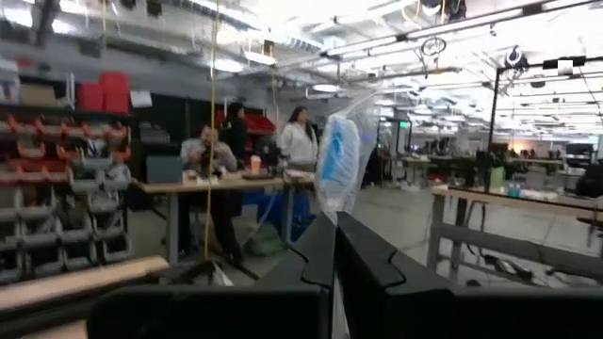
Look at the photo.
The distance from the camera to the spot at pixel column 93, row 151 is 178.9 cm.
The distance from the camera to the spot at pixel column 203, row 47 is 451.6 cm.
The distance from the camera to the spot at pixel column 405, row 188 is 536.2 cm.
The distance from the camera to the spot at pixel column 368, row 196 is 535.4 cm.
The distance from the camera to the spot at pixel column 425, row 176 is 524.0 cm.
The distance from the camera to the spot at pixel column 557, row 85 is 411.1 cm.
